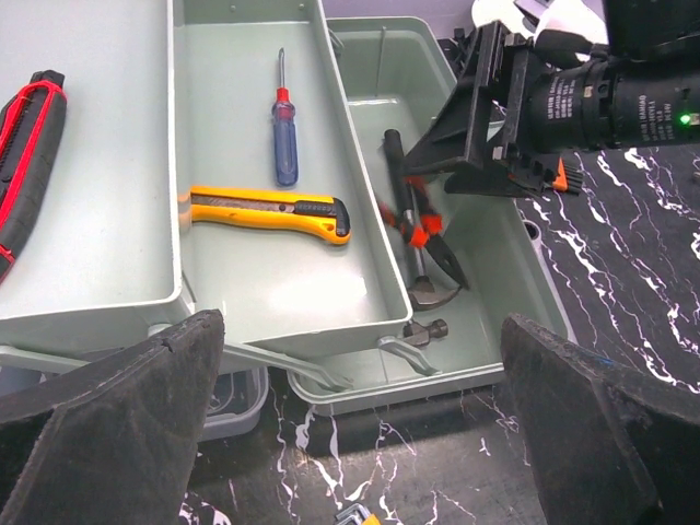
Query: Does the spot at (220, 246) fall at a range of less than 90 centimeters from the camera? Yes or no?
Result: yes
Query: What depth does the camera see the spot at (650, 346) at, in cm?
Result: 47 centimeters
Query: 54 centimeters: is the spot at (404, 318) farther than that from the camera? Yes or no?
Result: no
Query: Which lies at a shorter distance from the camera: the spot at (280, 493) or the spot at (331, 347)?
Result: the spot at (331, 347)
Query: depth of the spot at (237, 129)
(Unit: cm)
Result: 41 centimeters
